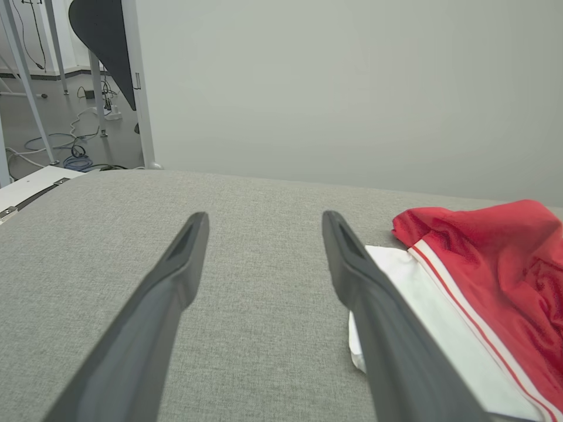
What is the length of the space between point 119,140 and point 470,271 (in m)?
1.58

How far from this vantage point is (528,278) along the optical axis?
0.25m

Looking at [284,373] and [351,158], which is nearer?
[284,373]

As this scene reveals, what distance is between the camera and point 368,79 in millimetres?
564

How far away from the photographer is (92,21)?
95.5 centimetres

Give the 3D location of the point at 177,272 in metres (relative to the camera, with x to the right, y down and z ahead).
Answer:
(-0.027, 0.016, 0.074)

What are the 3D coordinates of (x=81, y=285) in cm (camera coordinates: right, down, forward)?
(-17.3, 6.5, 23.1)

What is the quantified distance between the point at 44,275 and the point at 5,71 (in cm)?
296.3

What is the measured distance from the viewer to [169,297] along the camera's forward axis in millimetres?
69

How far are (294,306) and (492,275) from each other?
0.18 m

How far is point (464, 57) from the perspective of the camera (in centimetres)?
53.9

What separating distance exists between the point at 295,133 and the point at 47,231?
0.49 meters

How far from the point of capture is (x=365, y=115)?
0.60 m

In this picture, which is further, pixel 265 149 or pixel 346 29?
pixel 265 149

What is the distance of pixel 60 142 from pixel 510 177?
175.3 centimetres

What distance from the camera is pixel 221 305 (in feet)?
0.76

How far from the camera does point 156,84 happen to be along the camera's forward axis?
581mm

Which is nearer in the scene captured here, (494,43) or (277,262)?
(277,262)

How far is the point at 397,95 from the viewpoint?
58.0 centimetres

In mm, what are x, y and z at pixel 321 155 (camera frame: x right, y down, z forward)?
(90, -126, 657)

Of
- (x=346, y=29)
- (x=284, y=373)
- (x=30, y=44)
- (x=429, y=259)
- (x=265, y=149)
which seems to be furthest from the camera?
(x=30, y=44)

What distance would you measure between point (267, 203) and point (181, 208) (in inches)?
4.20

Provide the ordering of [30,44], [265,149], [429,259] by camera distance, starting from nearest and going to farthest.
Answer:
[429,259] < [265,149] < [30,44]
